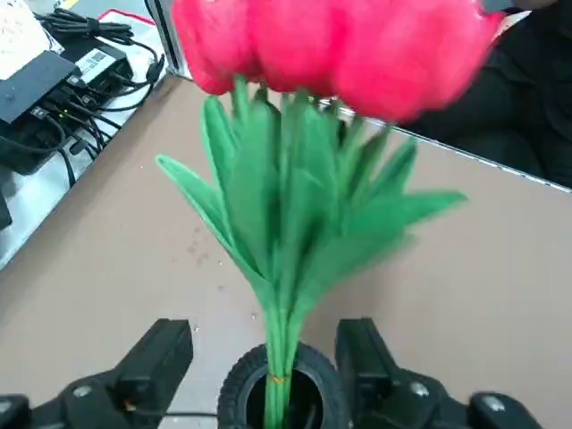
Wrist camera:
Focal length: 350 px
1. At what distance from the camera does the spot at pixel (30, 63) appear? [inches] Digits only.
20.5
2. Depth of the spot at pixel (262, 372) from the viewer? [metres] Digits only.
0.258
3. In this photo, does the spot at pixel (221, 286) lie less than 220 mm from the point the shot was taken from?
No.
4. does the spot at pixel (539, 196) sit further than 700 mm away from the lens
No.
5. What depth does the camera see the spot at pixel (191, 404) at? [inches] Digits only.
15.8
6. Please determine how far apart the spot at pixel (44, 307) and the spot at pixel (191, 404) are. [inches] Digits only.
9.2
